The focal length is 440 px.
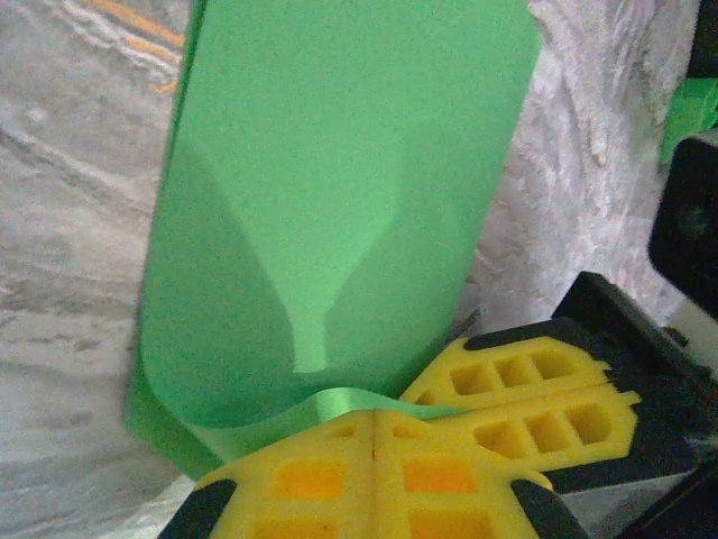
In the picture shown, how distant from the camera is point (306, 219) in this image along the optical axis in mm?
90

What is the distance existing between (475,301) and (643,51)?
0.173m

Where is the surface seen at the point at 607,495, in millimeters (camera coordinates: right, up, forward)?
(54, -50, 97)

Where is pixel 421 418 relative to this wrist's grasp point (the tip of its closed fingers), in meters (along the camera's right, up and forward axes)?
(0.013, -0.001, 0.015)

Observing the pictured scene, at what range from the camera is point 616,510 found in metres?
0.102

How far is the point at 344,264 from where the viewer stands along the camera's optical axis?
101 mm

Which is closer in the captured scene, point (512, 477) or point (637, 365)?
point (512, 477)

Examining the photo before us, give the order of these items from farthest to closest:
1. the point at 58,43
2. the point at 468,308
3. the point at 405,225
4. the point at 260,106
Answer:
the point at 468,308, the point at 405,225, the point at 260,106, the point at 58,43

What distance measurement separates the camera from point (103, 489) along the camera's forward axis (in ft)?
0.241

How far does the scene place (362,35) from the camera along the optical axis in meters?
0.088

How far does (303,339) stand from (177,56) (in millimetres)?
59

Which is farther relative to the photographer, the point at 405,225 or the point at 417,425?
the point at 405,225

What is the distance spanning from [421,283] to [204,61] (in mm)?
81

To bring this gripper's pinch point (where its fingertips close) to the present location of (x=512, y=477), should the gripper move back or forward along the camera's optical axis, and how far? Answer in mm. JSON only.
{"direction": "back", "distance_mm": 29}

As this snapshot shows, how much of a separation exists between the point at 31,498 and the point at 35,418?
0.013m

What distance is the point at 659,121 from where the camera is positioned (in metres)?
0.286

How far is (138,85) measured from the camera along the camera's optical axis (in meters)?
0.061

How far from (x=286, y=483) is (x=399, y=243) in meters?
0.064

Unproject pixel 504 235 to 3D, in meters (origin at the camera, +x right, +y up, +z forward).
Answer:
(0.051, 0.013, 0.161)

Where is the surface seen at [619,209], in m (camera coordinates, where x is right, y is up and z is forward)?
(0.159, 0.038, 0.272)

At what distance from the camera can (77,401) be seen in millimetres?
67

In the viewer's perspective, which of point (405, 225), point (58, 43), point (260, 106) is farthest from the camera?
point (405, 225)

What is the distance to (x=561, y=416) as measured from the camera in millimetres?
110

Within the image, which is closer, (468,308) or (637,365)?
(637,365)

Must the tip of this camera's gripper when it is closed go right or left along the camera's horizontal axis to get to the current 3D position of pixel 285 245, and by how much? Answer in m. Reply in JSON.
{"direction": "left", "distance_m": 0.017}

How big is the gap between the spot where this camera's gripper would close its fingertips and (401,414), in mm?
11

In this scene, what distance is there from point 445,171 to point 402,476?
8.2 centimetres
